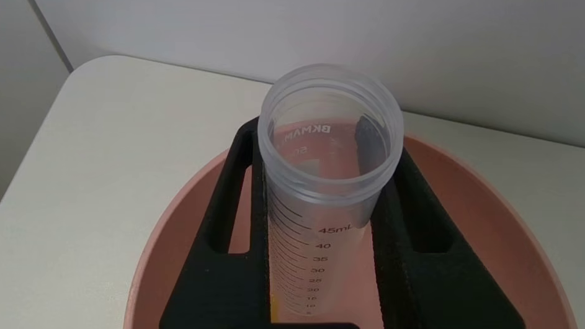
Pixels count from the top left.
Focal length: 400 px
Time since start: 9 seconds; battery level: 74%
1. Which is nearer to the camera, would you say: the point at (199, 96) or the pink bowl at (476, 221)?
The pink bowl at (476, 221)
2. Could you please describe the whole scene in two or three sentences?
A clear plastic tube with printed volume markings is held between black gripper fingers. Behind it is a round pink dish or plate on a pale surface, with a plain grey background at the top.
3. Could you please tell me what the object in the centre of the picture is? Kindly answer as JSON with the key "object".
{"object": "clear plastic graduated tube"}
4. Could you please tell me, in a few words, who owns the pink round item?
Sorry, I can't tell from the photo.
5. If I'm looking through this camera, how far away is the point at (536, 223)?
24.2 cm
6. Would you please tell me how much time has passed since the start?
9 seconds have passed since the start.
